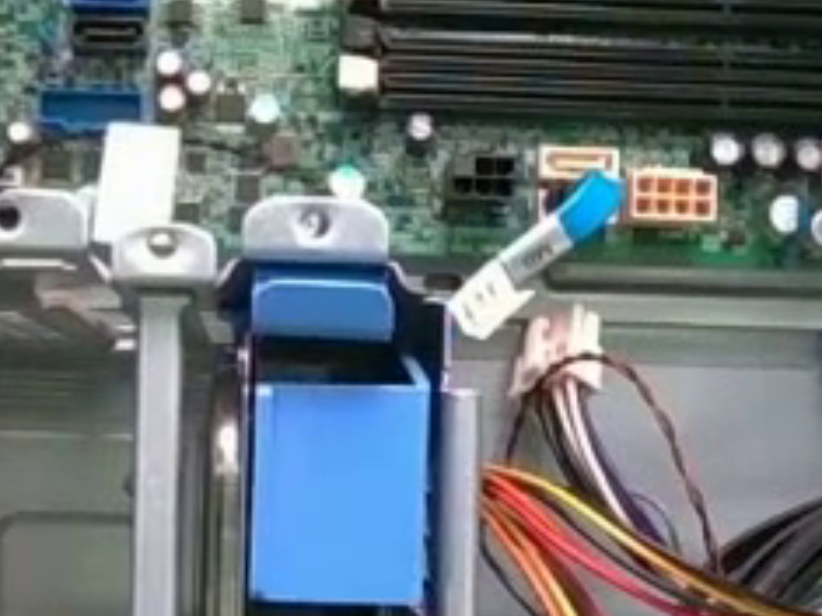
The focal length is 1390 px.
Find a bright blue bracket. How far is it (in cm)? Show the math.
Position in the image: (341, 449)
Edges: (337, 604), (343, 388)
Size in pixels = √((343 − 337)² + (604 − 388)²) = 216 px
True size ≈ 2.6 cm
Depth = focal length × true size / size in pixels = 1390 × 2.6 / 216 = 16.7 cm
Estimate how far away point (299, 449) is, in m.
0.165
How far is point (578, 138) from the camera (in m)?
0.304
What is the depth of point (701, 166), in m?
0.305
